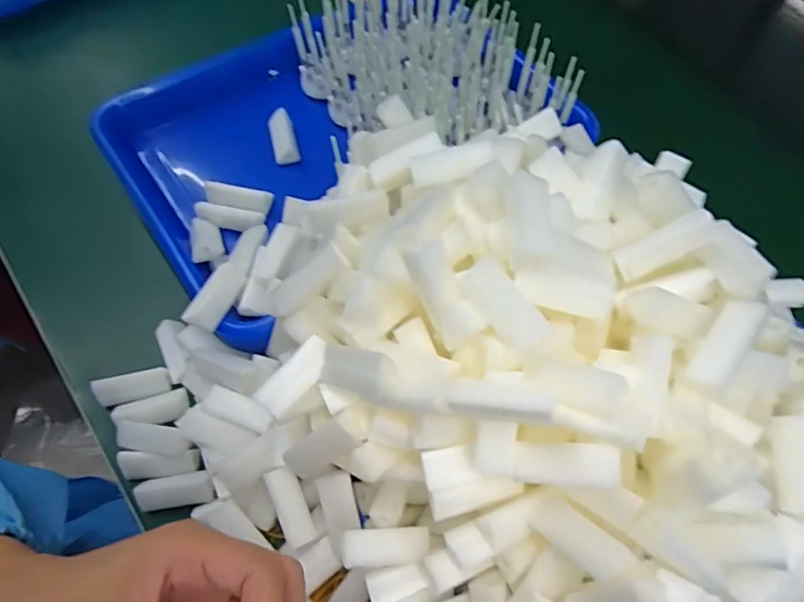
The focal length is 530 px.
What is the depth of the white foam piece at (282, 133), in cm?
42.4
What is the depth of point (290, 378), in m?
0.266
